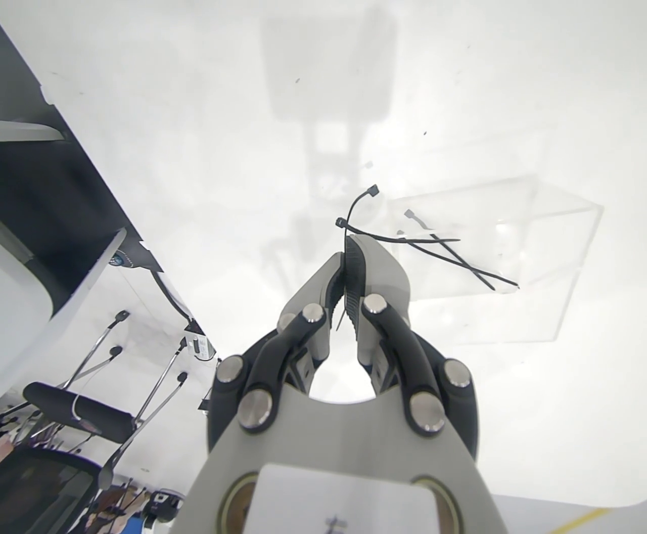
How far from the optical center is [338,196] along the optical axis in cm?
15.3

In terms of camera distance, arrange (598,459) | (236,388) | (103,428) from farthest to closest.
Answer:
(103,428) > (598,459) > (236,388)

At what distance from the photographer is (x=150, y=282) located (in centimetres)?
120.0

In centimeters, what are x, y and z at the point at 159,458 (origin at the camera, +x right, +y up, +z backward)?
(-213.5, -243.9, -262.2)

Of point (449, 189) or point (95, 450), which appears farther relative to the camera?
point (95, 450)

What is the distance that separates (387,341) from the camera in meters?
0.076

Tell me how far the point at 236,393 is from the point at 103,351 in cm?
233.6

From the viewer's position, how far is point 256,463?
0.161 ft

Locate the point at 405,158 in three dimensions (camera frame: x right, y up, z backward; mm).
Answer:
(38, 55, -136)

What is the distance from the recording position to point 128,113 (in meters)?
0.140

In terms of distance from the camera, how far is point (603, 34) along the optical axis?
0.099 metres

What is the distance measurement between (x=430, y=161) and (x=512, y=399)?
0.286m

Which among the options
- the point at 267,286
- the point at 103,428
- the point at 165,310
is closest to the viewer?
the point at 267,286

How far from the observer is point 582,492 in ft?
1.170

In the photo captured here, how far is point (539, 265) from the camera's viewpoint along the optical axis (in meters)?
0.162

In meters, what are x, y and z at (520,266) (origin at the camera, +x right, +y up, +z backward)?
(0.130, -0.012, -0.164)

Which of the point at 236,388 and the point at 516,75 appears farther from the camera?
the point at 516,75

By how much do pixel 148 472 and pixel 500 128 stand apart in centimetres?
481.2

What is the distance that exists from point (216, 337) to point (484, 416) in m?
0.337

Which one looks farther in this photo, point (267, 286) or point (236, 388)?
point (267, 286)

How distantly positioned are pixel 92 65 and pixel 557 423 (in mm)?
523

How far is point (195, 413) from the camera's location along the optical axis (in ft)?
6.617

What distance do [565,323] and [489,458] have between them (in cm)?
29.5
